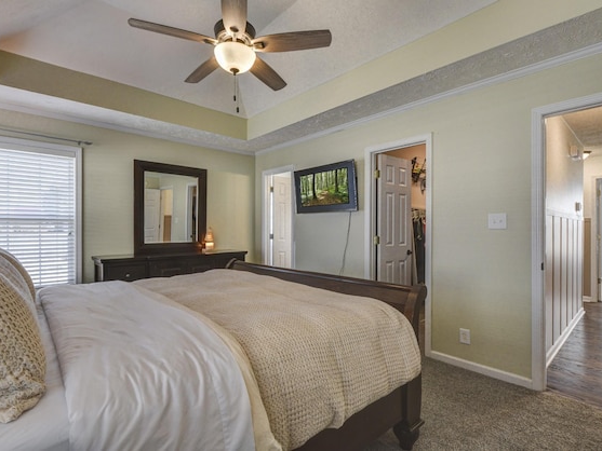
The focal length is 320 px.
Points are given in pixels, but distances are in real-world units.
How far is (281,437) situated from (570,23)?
2760mm

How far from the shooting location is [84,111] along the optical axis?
322 cm

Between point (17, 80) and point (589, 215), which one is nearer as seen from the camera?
point (17, 80)

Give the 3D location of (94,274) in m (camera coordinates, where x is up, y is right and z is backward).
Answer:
(-0.56, -2.36, -3.53)

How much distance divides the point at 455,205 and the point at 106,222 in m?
3.73

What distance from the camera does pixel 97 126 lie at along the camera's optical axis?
356 centimetres

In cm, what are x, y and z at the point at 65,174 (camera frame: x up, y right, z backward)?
(56, -257, -336)

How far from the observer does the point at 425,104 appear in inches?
125

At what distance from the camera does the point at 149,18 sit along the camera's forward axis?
2.86 meters

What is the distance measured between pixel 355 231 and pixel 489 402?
203 cm

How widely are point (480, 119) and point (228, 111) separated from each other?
112 inches

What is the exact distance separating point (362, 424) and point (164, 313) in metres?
1.02

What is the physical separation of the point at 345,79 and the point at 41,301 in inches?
121

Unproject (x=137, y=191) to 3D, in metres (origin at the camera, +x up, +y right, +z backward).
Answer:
(0.42, -2.02, -3.86)

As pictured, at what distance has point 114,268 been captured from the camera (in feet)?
10.9

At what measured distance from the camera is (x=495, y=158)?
272cm

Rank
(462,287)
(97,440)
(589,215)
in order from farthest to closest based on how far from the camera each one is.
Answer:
(589,215), (462,287), (97,440)

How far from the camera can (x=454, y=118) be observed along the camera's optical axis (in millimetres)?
2972

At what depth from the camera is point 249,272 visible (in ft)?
9.19

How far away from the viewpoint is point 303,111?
12.0 ft

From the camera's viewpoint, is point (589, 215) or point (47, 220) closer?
point (47, 220)

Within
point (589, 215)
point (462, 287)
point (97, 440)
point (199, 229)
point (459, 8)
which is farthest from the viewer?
point (589, 215)

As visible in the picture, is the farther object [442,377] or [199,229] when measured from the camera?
[199,229]
